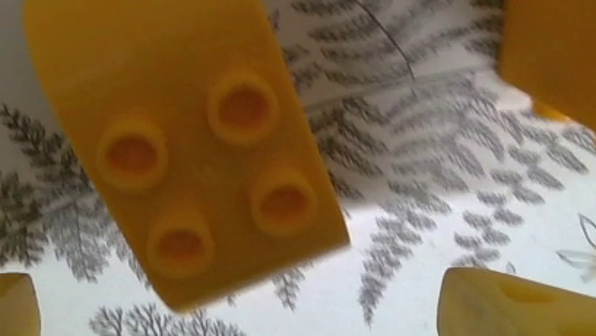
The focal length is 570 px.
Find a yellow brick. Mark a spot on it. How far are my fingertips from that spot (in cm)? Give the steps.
Where the fingertips would meet: at (239, 295), depth ≈ 9.4 cm
Yellow brick: at (157, 56), depth ≈ 7.7 cm
Forward = object depth - fingertip depth = 7.7 - 9.4 = -1.7 cm
Right of the fingertips ≈ -1.1 cm
Down from the fingertips ≈ -3.8 cm
Total distance = √(forward² + right² + down²) = √((-1.7)² + (-1.1)² + (-3.8)²) = 4.3 cm
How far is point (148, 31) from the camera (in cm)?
7.7
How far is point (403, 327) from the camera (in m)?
0.122
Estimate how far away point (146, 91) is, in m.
0.077
